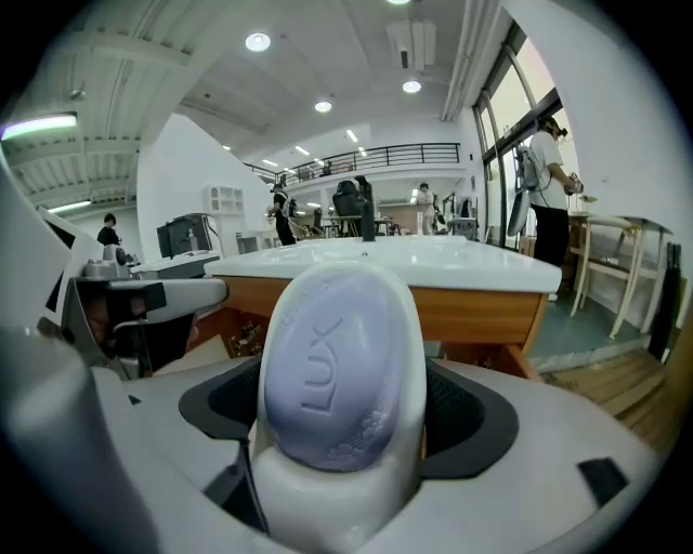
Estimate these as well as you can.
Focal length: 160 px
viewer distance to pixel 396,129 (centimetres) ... 450
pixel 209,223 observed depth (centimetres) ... 201
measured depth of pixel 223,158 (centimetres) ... 287
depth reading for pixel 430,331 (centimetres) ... 17
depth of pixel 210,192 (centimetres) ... 266
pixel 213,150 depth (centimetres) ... 258
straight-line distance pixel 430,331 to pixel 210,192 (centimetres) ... 433
